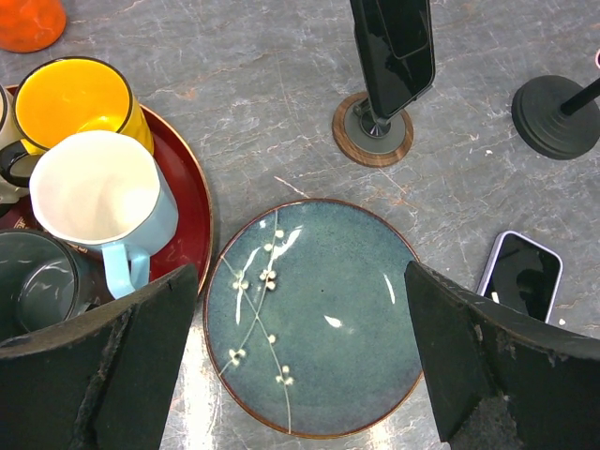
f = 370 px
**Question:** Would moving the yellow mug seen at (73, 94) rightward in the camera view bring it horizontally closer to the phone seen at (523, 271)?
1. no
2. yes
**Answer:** 2.

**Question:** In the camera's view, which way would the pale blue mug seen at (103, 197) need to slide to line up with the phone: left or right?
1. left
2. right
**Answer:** 2.

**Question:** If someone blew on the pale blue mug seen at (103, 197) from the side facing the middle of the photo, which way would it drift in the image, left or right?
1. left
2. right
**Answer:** 1.

